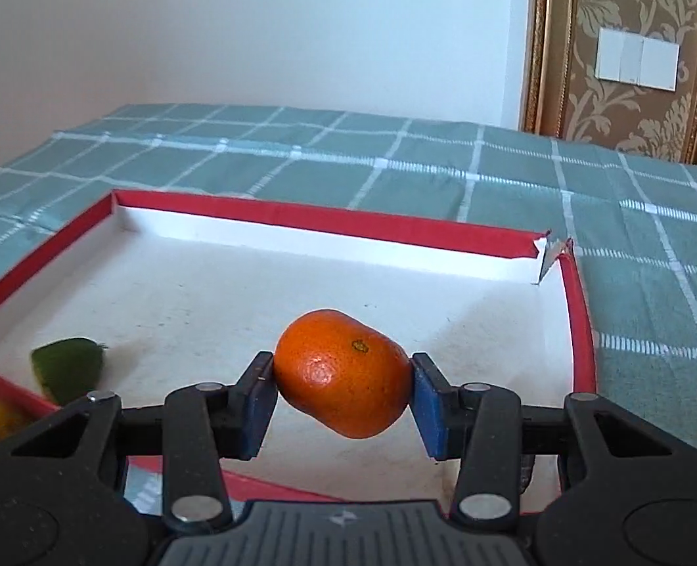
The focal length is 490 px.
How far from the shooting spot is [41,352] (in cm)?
20.6

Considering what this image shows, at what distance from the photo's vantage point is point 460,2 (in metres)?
0.737

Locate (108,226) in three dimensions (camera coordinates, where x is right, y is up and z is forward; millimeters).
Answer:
(-181, 40, 338)

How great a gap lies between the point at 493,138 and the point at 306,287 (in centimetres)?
35.5

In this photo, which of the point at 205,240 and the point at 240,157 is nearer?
the point at 205,240

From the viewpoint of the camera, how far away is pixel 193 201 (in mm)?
335

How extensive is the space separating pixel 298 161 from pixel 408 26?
17.92 inches

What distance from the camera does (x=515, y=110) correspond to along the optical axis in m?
0.785

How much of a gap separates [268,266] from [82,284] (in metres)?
0.129

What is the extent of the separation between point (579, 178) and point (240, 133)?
39.3 centimetres

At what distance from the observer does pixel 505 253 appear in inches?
11.81

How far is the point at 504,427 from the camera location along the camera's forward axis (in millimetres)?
79

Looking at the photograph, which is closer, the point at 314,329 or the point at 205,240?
the point at 314,329

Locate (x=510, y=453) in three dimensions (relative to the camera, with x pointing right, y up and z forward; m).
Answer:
(0.025, -0.027, 0.071)

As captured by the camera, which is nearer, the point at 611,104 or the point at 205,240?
the point at 205,240

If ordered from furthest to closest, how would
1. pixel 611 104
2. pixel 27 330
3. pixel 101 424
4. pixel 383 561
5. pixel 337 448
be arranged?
pixel 611 104, pixel 27 330, pixel 337 448, pixel 101 424, pixel 383 561

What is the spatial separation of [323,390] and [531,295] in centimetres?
21.1

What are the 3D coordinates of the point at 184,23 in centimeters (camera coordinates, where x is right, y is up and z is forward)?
(-29.8, 46.6, 76.6)

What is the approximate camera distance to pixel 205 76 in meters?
0.824

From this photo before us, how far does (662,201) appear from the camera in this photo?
421mm

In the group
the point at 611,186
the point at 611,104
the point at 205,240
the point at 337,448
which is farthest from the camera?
the point at 611,104

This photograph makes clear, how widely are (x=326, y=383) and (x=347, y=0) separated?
31.65 inches

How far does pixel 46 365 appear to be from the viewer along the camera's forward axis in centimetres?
20.2
